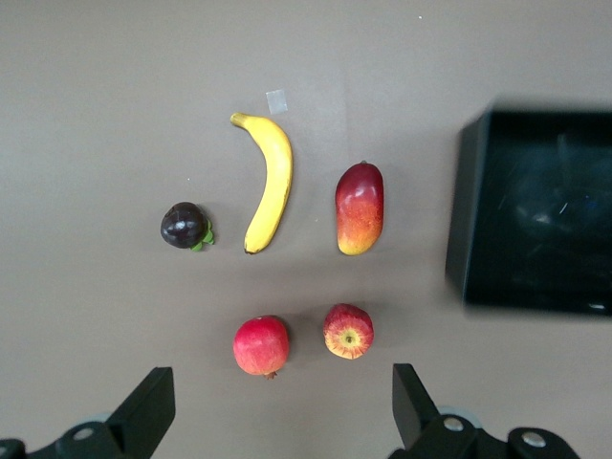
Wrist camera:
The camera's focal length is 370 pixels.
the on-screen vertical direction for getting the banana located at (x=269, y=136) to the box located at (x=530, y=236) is down
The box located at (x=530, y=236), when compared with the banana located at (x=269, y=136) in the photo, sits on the right.
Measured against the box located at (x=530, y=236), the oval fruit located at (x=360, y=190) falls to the left in the image.
